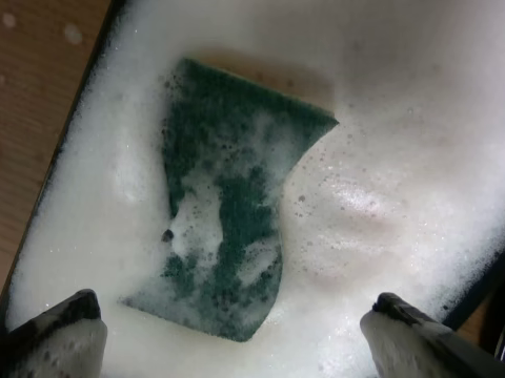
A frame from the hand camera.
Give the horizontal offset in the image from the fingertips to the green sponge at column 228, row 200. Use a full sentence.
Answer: Taken left-right from the claw, the green sponge at column 228, row 200 is located 0.3cm to the left.
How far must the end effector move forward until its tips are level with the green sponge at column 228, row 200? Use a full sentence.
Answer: The along-axis distance from the fingertips to the green sponge at column 228, row 200 works out to 6.5cm.
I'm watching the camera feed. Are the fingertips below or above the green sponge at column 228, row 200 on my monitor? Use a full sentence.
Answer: The fingertips appear below the green sponge at column 228, row 200 in the picture.
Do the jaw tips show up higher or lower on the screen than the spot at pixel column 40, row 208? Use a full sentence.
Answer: The jaw tips are lower in the 2D image.
